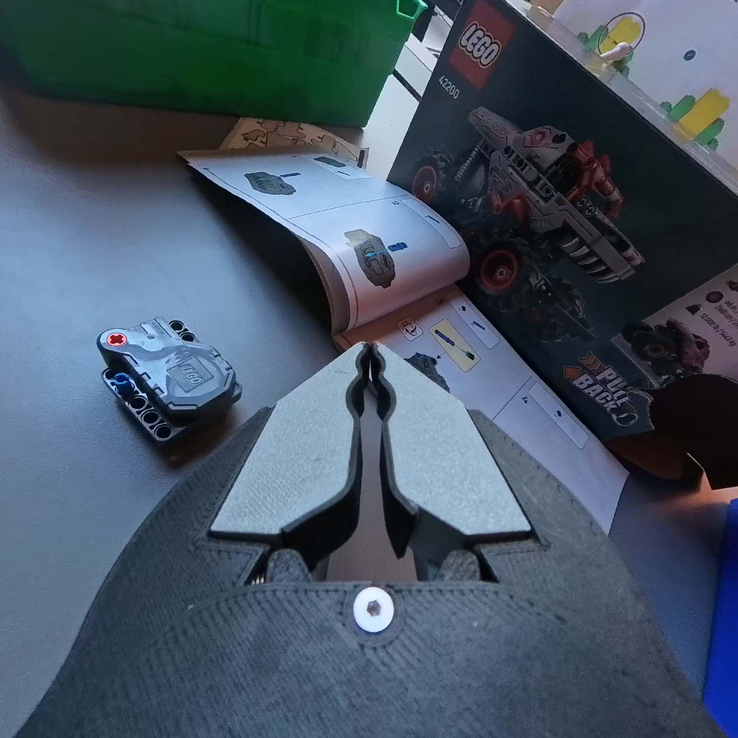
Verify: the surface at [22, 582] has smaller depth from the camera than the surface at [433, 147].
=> Yes.
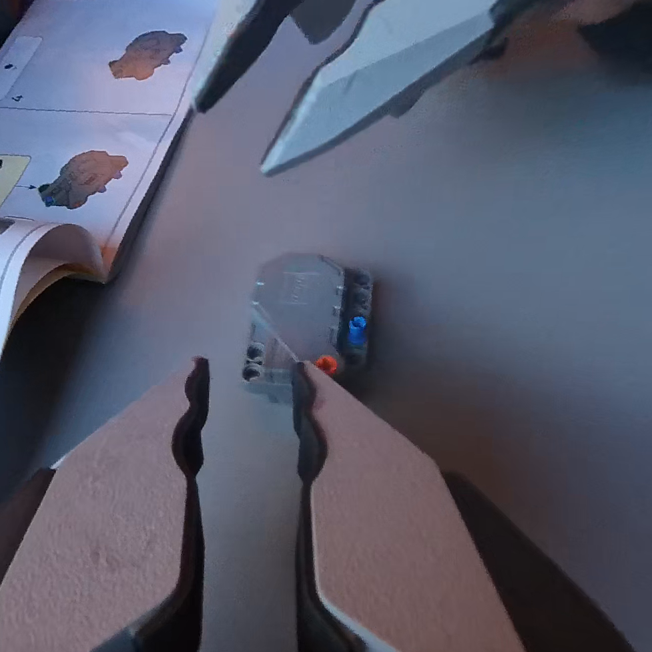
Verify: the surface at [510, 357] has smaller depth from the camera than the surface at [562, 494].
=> No.
